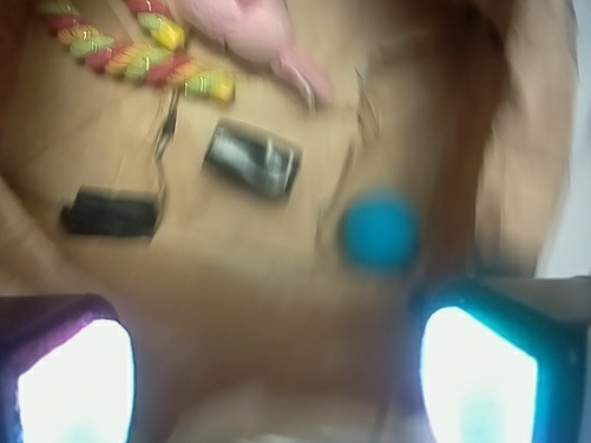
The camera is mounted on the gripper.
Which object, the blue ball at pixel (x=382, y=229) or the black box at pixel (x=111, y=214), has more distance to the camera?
the black box

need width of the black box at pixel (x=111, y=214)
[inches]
0.9 in

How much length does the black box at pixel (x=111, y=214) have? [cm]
5.4 cm

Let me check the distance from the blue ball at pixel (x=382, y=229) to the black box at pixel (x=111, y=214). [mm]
147 mm

